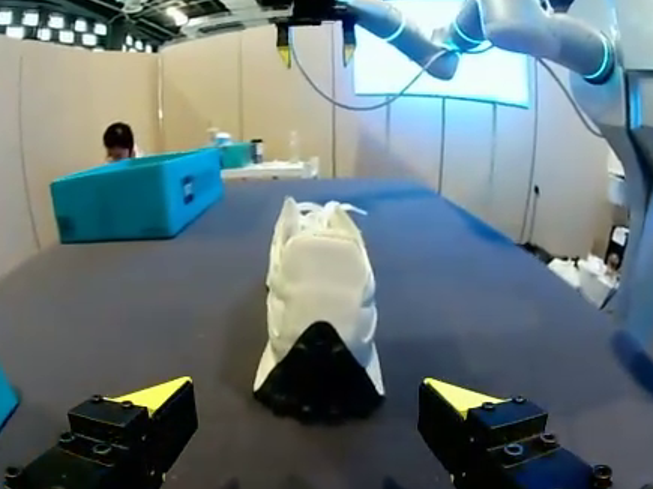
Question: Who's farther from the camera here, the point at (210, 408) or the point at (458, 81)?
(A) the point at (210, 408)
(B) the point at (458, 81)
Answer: B

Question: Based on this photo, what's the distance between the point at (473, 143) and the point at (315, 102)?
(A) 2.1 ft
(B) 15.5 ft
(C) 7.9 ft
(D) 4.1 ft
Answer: D

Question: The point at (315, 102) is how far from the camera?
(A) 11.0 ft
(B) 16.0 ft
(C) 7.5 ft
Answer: C

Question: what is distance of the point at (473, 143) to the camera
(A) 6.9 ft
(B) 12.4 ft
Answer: A

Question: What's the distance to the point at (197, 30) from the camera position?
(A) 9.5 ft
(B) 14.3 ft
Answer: B

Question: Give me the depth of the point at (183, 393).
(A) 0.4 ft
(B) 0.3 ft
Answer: B

